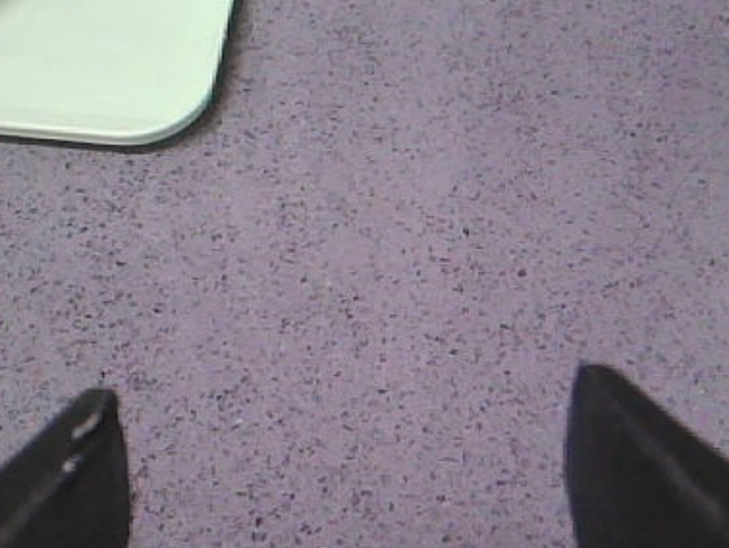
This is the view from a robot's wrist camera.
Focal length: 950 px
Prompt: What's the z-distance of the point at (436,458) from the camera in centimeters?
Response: 32.4 cm

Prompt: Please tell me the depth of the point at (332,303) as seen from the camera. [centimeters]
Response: 35.1 cm

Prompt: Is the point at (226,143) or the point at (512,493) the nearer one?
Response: the point at (512,493)

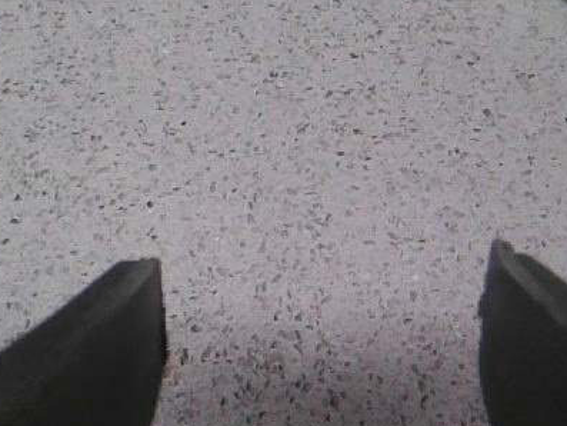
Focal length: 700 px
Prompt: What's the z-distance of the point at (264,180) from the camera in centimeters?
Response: 23.4 cm

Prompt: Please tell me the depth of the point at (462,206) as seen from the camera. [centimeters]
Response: 23.1 cm

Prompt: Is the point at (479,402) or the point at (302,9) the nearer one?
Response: the point at (479,402)

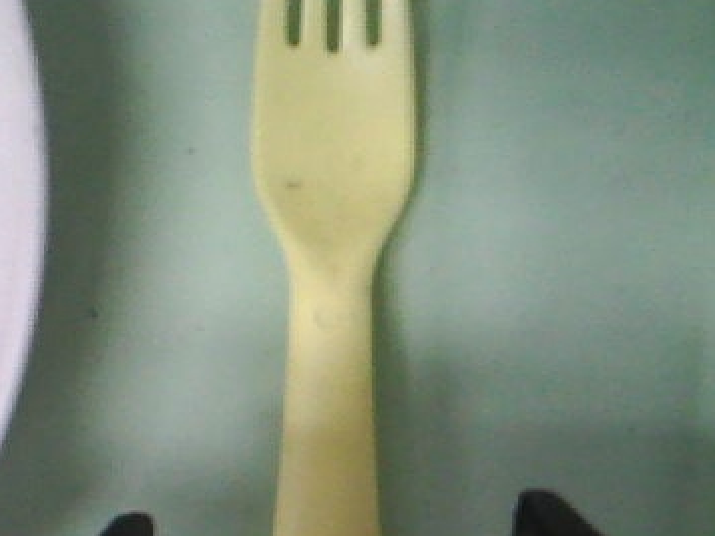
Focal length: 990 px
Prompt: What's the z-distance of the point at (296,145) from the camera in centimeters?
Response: 15.4 cm

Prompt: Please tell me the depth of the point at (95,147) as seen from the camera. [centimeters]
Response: 15.8 cm

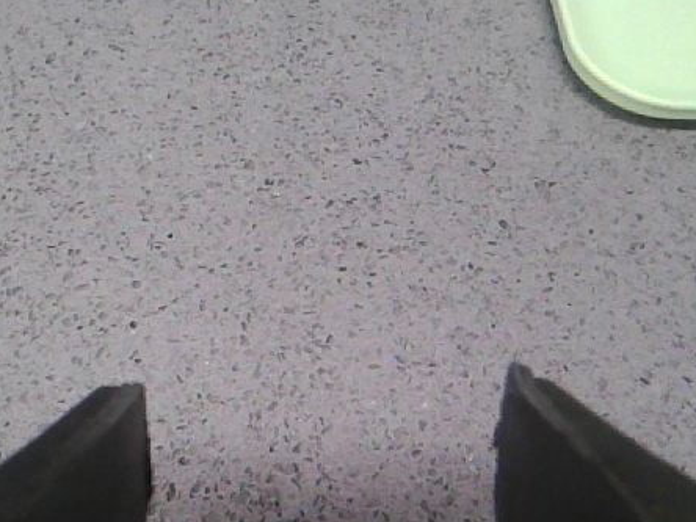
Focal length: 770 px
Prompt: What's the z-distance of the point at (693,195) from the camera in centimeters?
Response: 27.1 cm

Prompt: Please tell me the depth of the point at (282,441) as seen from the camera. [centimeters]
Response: 21.0 cm

